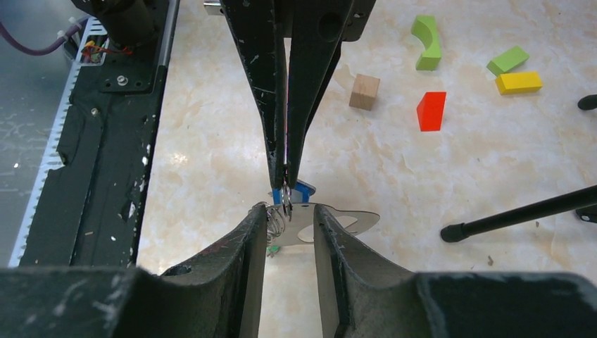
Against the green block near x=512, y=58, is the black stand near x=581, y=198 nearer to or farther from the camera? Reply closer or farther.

closer

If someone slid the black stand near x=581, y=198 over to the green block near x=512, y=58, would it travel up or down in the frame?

up

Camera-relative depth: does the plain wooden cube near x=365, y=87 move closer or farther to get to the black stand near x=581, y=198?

closer

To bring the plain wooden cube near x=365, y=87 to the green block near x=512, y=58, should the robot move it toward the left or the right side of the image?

right

